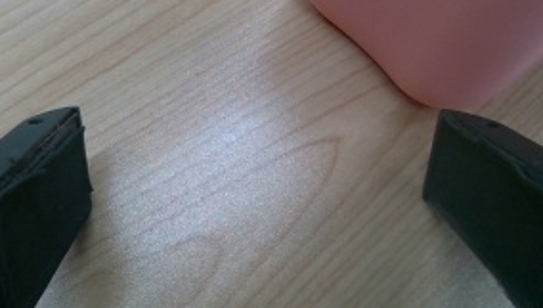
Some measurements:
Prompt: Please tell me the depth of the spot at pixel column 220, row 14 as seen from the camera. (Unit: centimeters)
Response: ~12.3 cm.

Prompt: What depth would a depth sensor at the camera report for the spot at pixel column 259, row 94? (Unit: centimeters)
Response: ~11.3 cm.

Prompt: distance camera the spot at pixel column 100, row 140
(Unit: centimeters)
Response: ~10.3 cm.

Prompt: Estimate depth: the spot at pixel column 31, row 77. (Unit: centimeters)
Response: ~10.7 cm.

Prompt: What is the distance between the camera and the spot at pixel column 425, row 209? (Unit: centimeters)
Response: ~10.5 cm.

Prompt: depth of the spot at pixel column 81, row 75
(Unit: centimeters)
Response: ~10.9 cm.

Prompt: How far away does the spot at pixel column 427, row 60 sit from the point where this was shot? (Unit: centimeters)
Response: ~9.7 cm.

